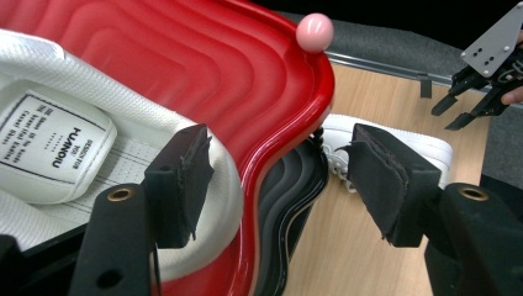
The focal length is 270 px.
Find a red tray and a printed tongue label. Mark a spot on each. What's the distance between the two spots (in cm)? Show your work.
Red tray: at (207, 54), depth ≈ 22.4 cm
Printed tongue label: at (51, 138), depth ≈ 14.9 cm
Gap in the image plane ≈ 10.3 cm
Depth gap = 22.4 - 14.9 = 7.5 cm
Distance = √(gap in the image plane² + depth gap²) = √(10.3² + 7.5²) = 12.7 cm
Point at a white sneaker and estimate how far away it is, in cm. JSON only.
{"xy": [431, 147], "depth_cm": 42.0}
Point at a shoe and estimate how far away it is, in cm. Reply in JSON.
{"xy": [75, 119], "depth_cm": 15.4}
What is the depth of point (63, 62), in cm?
13.2
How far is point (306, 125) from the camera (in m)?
0.221
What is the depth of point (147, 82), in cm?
20.7
